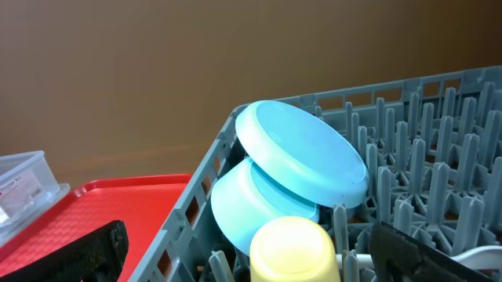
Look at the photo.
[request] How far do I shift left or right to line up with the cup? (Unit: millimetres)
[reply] Approximately 31 mm to the right.
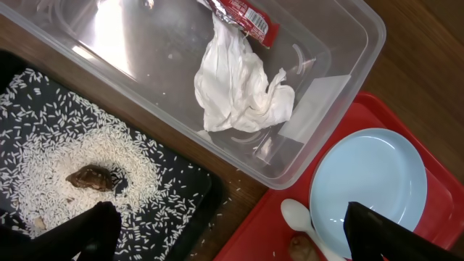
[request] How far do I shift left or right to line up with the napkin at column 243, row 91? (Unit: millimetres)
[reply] Approximately 13 mm to the right.
